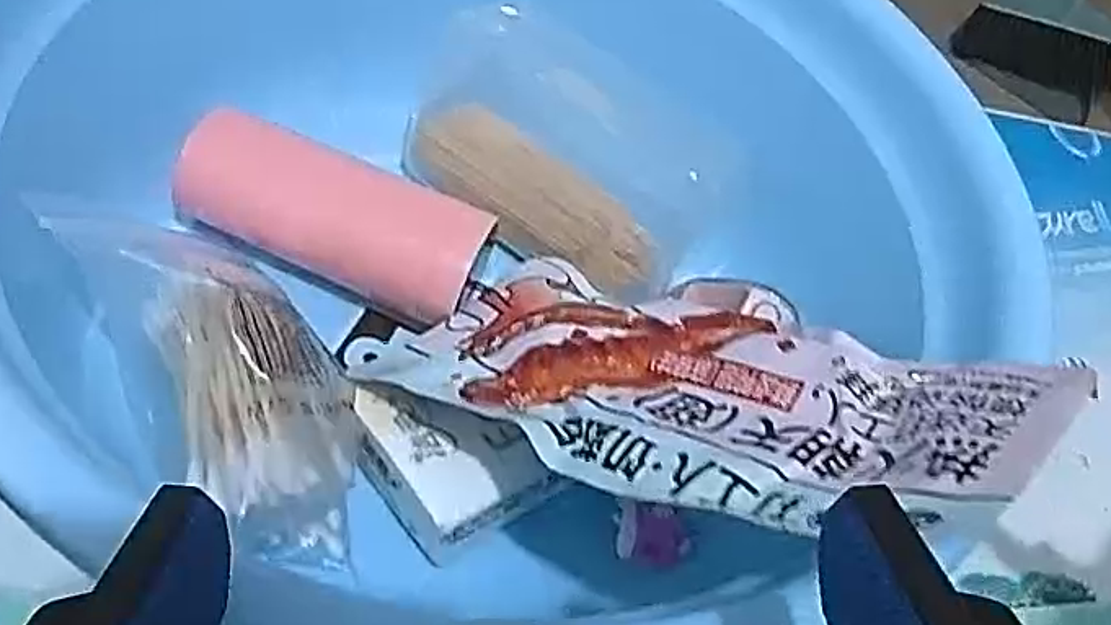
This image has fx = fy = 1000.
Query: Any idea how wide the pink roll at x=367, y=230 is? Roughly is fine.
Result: 0.03 m
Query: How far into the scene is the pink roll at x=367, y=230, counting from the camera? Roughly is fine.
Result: 0.25 m
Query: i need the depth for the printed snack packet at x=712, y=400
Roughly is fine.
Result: 0.19 m
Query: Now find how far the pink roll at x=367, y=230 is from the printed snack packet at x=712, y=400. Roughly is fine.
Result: 0.10 m
